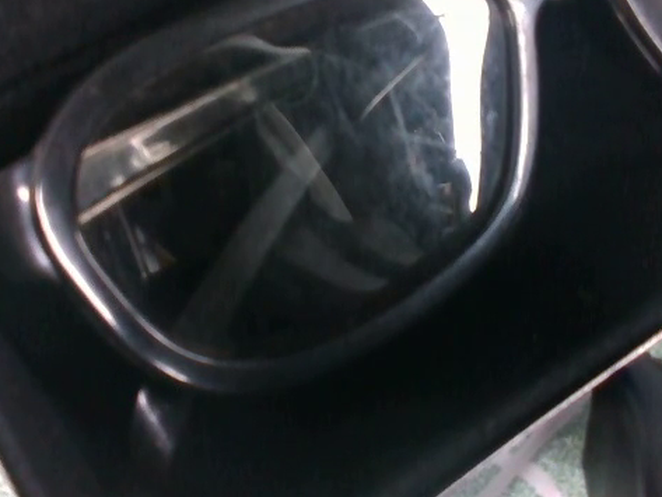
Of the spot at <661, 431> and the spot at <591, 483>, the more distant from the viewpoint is the spot at <591, 483>.
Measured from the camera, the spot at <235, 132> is 4.1 in away.
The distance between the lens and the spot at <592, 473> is 4.5 in.
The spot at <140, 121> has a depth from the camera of 3.9 in.
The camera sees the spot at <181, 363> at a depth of 4.0 in.
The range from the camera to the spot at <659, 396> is 3.9 in.
